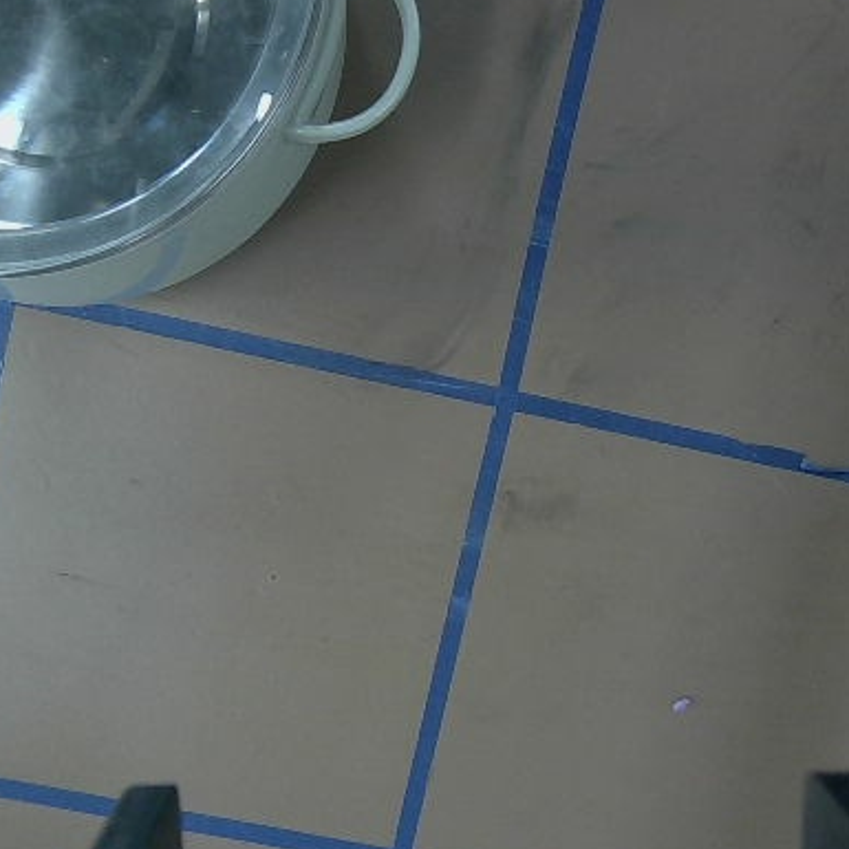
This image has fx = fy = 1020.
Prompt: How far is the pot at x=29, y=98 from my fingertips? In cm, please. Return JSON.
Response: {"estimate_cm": 35}

